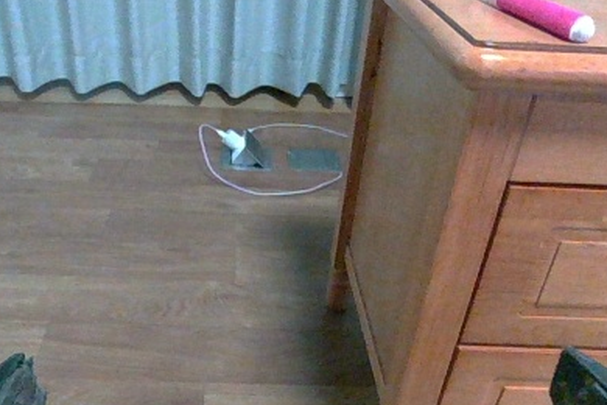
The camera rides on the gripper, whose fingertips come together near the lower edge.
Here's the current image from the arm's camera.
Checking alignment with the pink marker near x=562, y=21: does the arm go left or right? right
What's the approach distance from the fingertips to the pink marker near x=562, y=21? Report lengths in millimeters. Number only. 329
